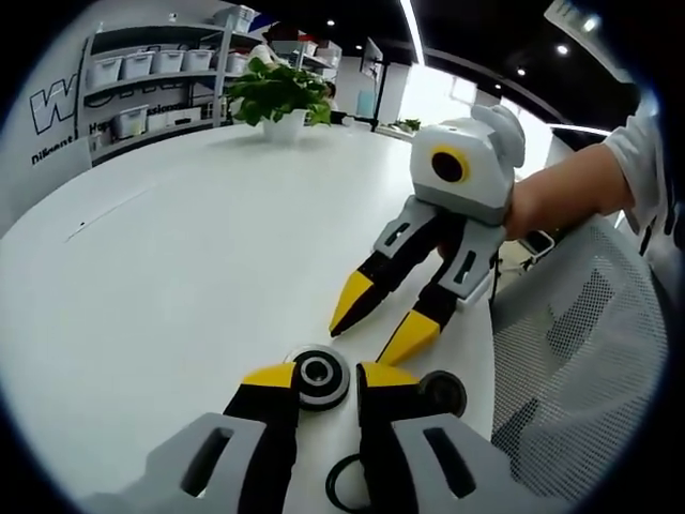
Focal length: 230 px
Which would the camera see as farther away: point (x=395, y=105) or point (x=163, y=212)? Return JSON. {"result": "point (x=395, y=105)"}
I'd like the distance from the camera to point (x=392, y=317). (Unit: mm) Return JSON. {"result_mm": 190}
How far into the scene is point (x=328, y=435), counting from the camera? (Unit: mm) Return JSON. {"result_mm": 106}
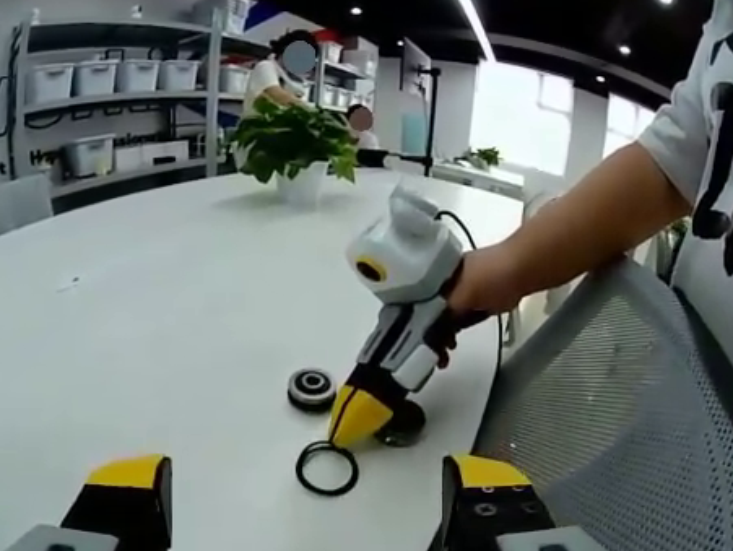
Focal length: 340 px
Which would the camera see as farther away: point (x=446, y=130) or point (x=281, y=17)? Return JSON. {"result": "point (x=446, y=130)"}
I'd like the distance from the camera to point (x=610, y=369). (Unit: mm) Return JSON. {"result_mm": 220}
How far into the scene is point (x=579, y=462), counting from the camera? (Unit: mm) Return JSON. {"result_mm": 191}
